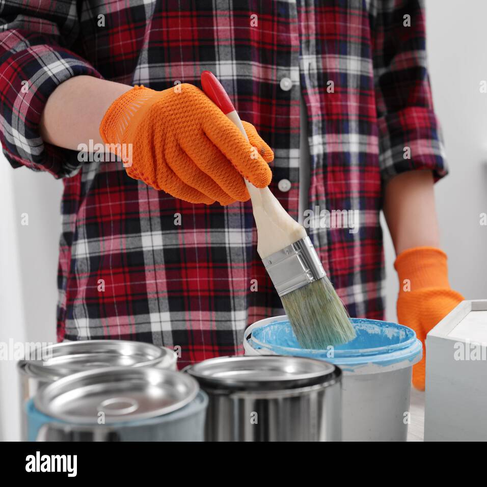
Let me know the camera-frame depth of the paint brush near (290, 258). Roughly 74.4 cm
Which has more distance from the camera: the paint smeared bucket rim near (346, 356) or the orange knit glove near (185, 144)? The orange knit glove
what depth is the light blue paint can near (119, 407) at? Roughly 53.1 cm
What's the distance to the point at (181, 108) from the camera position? Roughly 78.5 cm
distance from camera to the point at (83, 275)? Roughly 108.1 cm
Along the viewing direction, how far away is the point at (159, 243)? Roughly 106.1 cm
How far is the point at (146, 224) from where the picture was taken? Roughly 106.1 cm
